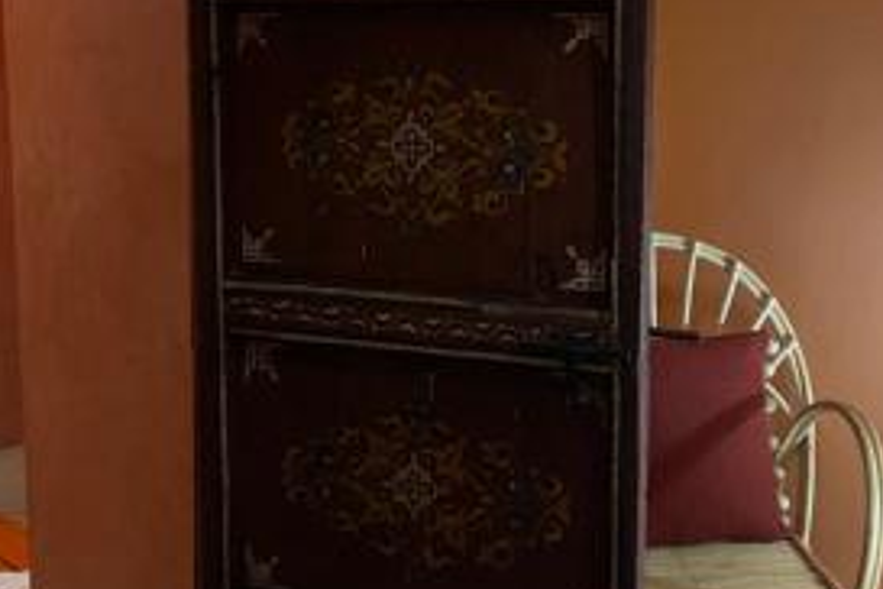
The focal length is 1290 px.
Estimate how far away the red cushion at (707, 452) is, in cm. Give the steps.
Edge pixels: (716, 335), (715, 544)
Actual size ≈ 36.5 cm
Size in pixels = √((716 − 715)² + (544 − 335)²) = 209 px
Distance from the camera = focal length × actual size / size in pixels = 1290 × 36.5 / 209 = 225.3 cm
